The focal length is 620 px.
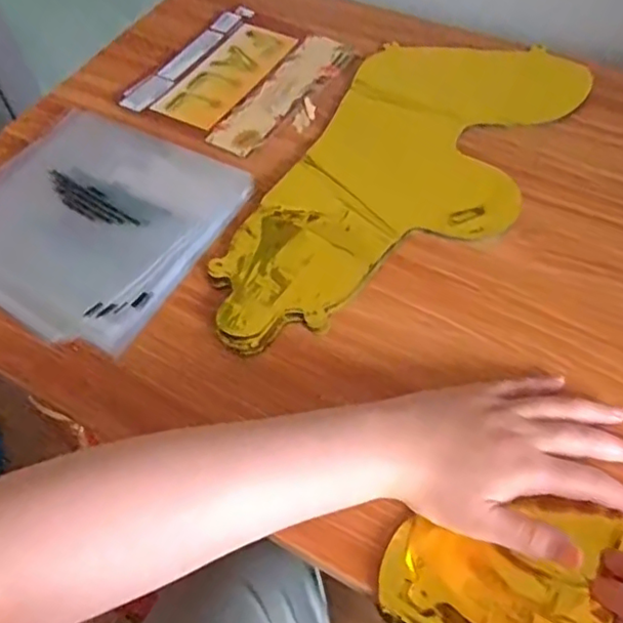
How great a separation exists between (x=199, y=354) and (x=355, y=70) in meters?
0.35

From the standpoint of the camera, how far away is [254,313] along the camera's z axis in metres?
0.47

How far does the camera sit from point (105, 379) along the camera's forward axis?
446mm

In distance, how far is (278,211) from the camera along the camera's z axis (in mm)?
521

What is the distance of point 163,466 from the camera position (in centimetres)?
32.7

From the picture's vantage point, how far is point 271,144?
0.58 m

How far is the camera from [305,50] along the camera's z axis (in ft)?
2.13

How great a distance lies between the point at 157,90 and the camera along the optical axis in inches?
24.54

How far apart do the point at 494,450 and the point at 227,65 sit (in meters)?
0.48

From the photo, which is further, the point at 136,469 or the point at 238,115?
the point at 238,115

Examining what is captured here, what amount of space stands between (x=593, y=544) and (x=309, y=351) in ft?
0.72

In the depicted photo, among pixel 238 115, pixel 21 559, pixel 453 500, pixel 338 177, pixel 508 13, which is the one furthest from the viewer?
pixel 508 13

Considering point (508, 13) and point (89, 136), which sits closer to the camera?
point (89, 136)

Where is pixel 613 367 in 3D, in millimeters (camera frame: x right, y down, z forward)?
(212, 39, 435)

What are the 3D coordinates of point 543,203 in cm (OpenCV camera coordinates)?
(19.5, -9.1, 52.2)

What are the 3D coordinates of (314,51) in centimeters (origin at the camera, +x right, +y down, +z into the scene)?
(0.3, -27.1, 64.8)

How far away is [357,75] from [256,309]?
11.46 inches

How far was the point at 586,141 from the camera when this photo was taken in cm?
56.3

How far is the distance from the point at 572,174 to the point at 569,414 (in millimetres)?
244

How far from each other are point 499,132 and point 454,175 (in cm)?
7.4

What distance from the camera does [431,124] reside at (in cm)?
58.0

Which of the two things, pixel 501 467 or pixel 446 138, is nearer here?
pixel 501 467

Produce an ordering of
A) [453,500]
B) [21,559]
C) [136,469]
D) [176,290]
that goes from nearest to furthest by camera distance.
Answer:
[21,559]
[136,469]
[453,500]
[176,290]
